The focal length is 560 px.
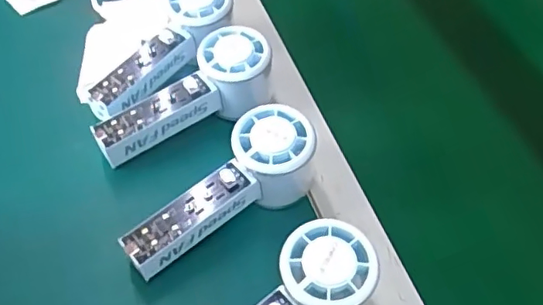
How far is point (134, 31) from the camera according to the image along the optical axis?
508mm

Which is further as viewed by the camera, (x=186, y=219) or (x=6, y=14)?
(x=6, y=14)

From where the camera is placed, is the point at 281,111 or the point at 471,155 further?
the point at 471,155

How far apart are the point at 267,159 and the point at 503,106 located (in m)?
0.858

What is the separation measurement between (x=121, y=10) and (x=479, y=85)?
2.491 feet

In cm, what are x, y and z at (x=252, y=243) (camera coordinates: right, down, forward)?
(-1.4, 6.6, 40.6)

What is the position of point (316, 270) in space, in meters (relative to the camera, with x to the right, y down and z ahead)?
(0.027, 0.070, 0.330)

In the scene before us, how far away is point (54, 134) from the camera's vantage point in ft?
1.542

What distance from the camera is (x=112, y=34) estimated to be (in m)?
0.513

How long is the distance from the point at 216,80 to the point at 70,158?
13.6 cm

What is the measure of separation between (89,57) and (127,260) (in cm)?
19.9

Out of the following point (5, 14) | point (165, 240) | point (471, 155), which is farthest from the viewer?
point (471, 155)

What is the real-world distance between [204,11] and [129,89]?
9.0 cm

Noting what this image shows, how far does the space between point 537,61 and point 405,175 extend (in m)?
0.368

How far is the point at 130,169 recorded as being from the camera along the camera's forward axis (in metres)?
0.447

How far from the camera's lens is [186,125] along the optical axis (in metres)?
0.448

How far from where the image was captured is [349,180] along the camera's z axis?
43.6 centimetres

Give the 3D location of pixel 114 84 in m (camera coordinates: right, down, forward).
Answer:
(-0.125, -0.054, 0.445)

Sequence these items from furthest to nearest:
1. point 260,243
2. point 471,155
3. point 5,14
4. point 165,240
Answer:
point 471,155
point 5,14
point 260,243
point 165,240

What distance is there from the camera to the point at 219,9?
47.6 cm

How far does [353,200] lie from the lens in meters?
0.428

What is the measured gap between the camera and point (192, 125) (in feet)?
1.503

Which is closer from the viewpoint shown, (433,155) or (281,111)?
(281,111)
